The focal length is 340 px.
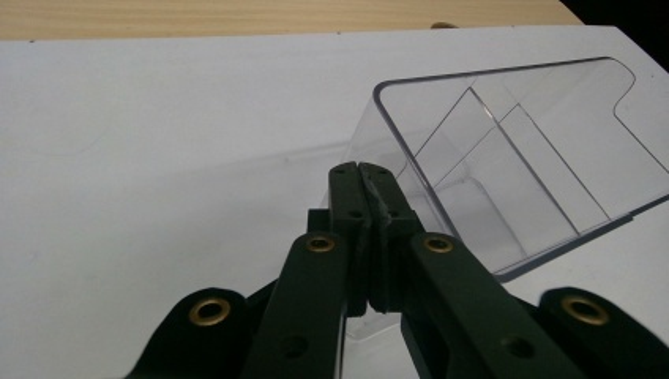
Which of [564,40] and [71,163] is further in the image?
[564,40]

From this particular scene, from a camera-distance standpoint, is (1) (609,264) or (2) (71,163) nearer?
(2) (71,163)

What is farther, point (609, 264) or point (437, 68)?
point (437, 68)

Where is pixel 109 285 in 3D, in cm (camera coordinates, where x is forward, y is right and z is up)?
(14.8, -9.8, -4.2)

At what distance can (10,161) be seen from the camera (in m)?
0.16

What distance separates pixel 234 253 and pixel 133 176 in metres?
0.07

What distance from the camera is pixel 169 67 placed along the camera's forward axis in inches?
8.52

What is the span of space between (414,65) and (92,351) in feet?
0.89

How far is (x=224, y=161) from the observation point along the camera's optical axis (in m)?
0.19

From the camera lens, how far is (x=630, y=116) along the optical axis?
0.33 m

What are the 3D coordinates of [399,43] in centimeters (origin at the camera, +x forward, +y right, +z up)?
(28.8, 5.5, 12.3)

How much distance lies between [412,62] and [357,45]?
0.155ft

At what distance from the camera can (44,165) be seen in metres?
0.17

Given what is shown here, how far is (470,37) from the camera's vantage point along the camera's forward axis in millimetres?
321

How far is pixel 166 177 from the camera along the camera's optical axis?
17.9 centimetres

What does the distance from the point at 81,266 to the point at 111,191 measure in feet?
0.12

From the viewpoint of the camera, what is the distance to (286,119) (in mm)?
218
